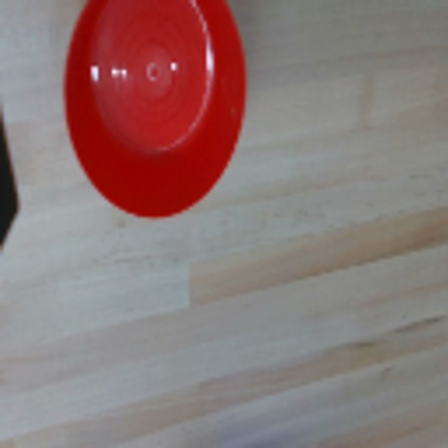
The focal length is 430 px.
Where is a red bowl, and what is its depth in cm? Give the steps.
Pixel: (155, 106)
Edge pixels: (68, 108), (243, 108)
Apparent span = 243 - 68 = 175 px
Actual span ≈ 11.9 cm
Distance from the camera = focal length × actual span / apparent span = 430 × 11.9 / 175 = 29.2 cm
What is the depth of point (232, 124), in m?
0.314
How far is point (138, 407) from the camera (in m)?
0.427
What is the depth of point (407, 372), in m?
0.515
